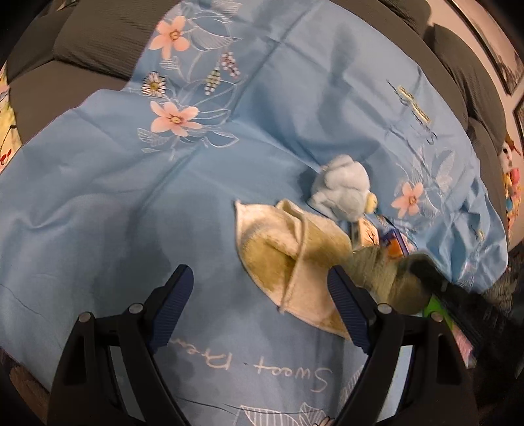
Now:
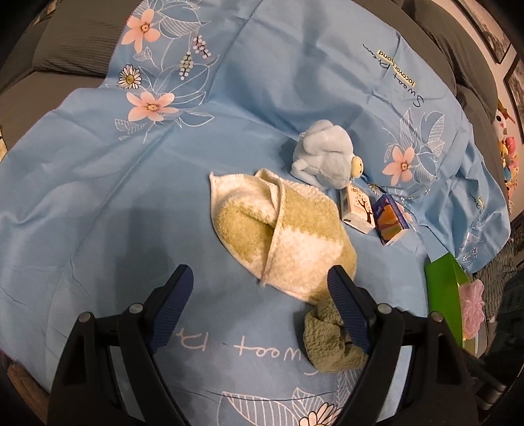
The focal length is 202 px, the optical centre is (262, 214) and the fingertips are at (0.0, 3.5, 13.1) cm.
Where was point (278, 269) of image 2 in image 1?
[297, 298]
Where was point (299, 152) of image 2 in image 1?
[319, 185]
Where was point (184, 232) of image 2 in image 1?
[210, 258]
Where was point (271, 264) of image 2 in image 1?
[292, 294]
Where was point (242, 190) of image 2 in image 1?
[267, 222]
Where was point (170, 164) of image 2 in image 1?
[196, 186]
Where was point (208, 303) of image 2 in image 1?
[230, 325]
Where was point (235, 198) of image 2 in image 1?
[262, 230]
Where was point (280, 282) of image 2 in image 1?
[298, 310]
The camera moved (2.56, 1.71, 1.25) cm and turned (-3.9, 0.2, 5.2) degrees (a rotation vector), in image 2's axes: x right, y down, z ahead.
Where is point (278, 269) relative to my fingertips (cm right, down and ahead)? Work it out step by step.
Same point in image 1: (297, 298)
Lens distortion: too large to triangulate
Depth by eye ≈ 17.8 cm
Right of the camera = (x − centre x) × depth / focal length = (278 − 262) × 17.8 / 202 = 1.4 cm
Down from the camera = (y − centre y) × depth / focal length = (269 − 214) × 17.8 / 202 = 4.8 cm
Offset = (right, down, depth) − fingertips = (1.4, 4.8, 17.8) − (0.0, 3.5, 13.1) = (1.4, 1.3, 4.7) cm
Would the fingertips close on that exact spot? no
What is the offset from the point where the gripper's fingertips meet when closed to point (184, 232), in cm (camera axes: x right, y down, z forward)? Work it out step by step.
Same point in image 1: (210, 258)
Lens distortion: too large to triangulate
Depth by eye ≈ 17.6 cm
Right of the camera ≈ -7.2 cm
Down from the camera ≈ 1.7 cm
Offset = (right, down, depth) − fingertips = (-7.2, 1.7, 17.6) − (0.0, 3.5, 13.1) = (-7.2, -1.8, 4.5) cm
Would the fingertips close on that exact spot? no
